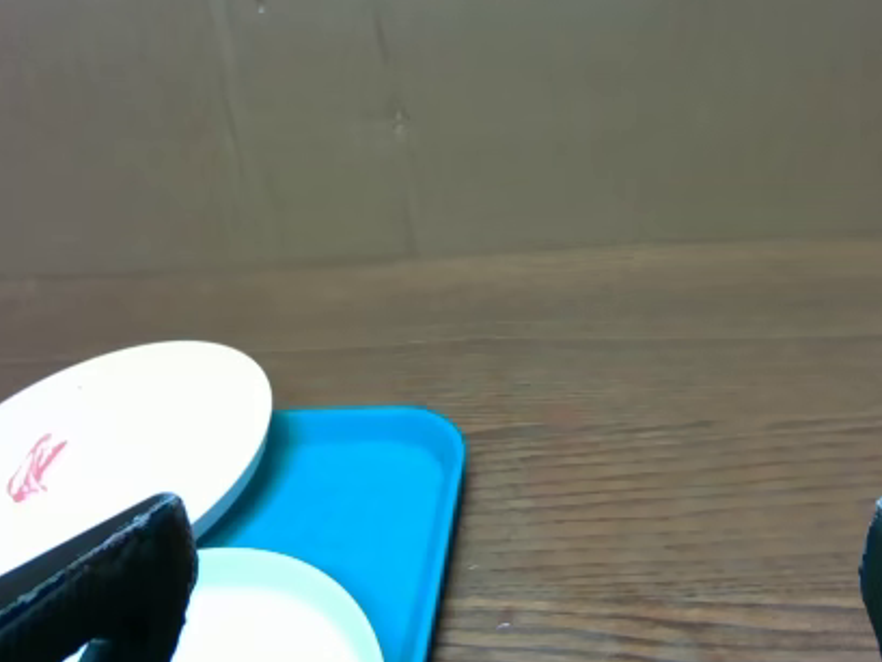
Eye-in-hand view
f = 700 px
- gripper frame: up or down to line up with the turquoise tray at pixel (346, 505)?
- The gripper should go down.
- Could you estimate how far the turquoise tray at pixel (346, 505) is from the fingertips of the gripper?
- 29.2 cm, roughly.
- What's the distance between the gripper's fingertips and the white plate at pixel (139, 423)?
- Estimated at 40.8 cm.
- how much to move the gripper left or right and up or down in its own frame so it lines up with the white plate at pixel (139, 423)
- Move the gripper 23.7 cm left and 18.6 cm down.
